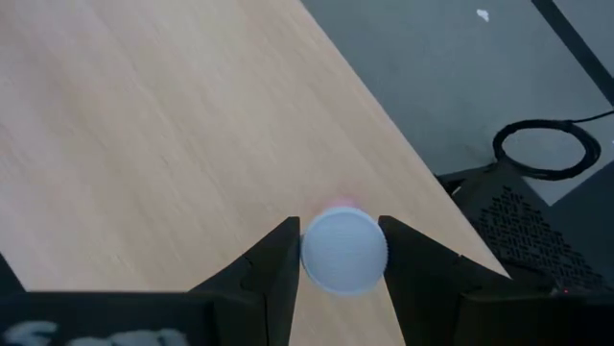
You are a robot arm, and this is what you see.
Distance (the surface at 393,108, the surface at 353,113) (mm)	1109
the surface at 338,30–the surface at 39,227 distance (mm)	1255
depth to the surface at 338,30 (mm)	1228
